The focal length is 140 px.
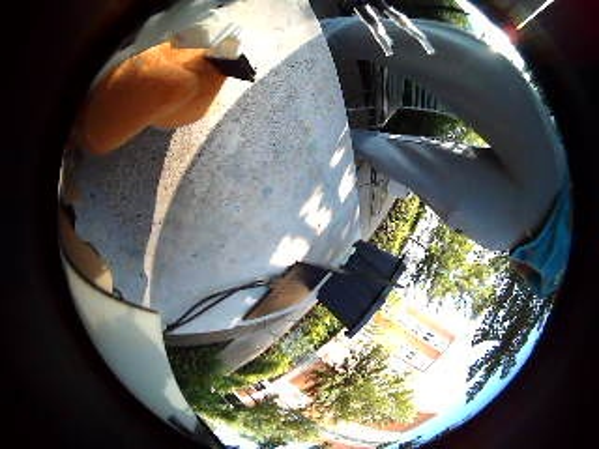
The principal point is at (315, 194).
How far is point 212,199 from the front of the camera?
0.130 meters

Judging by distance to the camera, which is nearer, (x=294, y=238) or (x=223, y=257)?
(x=223, y=257)

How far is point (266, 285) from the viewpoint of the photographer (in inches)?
10.76

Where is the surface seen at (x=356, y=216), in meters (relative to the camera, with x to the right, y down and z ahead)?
(0.177, 0.041, 0.559)

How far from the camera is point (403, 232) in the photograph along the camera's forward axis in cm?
390.7

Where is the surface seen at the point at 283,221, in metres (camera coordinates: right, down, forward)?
(-0.050, 0.027, 0.237)

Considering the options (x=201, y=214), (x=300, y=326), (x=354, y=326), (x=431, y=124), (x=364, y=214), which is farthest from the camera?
(x=300, y=326)

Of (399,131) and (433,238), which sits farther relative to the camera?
(433,238)

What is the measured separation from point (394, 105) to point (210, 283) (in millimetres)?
810

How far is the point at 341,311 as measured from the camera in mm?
614

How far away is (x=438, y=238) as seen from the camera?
3.826 m

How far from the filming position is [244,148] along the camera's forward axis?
0.132 meters

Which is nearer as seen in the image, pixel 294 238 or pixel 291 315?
pixel 294 238

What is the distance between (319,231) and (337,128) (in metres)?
0.243

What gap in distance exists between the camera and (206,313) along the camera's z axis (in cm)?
19.3

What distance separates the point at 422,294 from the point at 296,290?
6.069 m

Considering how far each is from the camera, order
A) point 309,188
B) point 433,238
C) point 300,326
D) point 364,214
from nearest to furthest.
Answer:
point 309,188 < point 364,214 < point 300,326 < point 433,238

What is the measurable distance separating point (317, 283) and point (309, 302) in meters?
0.361

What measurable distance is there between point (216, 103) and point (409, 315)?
21.732ft

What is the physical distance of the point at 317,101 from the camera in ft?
0.549

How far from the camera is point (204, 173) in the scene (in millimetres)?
113

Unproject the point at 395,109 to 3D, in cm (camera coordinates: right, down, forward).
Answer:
(38.3, -44.7, 50.5)

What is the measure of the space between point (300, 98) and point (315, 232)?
0.283 metres
